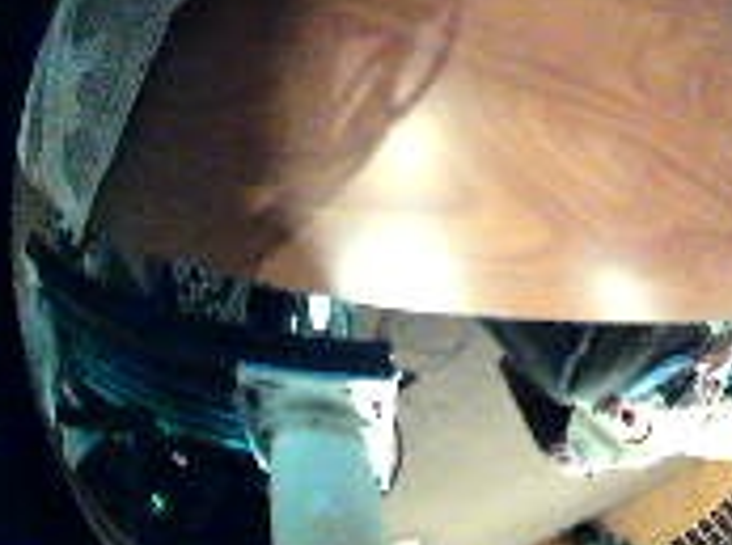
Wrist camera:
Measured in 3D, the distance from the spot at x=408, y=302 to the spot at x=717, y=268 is 9.6 inches.
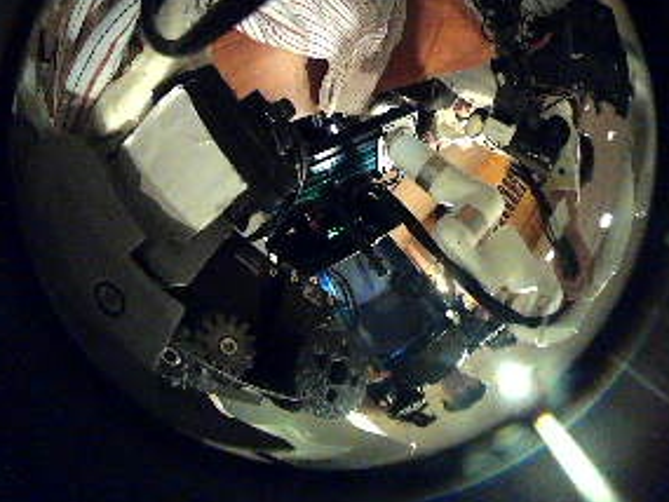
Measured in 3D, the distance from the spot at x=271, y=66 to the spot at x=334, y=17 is 3.9 inches.
